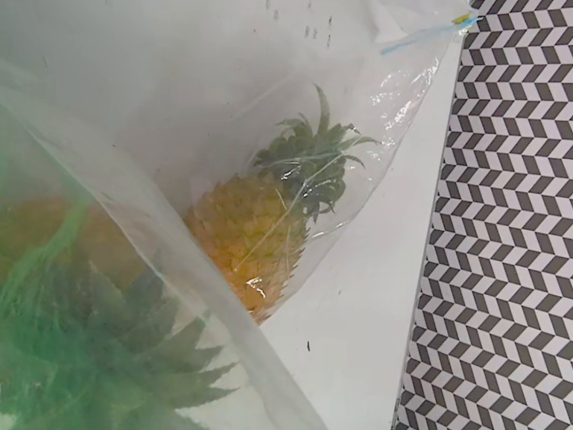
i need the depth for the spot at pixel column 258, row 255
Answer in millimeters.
The depth is 394 mm.
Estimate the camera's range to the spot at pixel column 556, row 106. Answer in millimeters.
Roughly 643 mm from the viewpoint.
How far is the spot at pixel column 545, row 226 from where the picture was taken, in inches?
Its depth is about 25.7 in.
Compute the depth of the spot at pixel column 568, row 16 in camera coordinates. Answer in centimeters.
Roughly 63.2 cm.
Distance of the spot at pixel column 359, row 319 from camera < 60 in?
Yes
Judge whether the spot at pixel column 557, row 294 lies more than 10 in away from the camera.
Yes
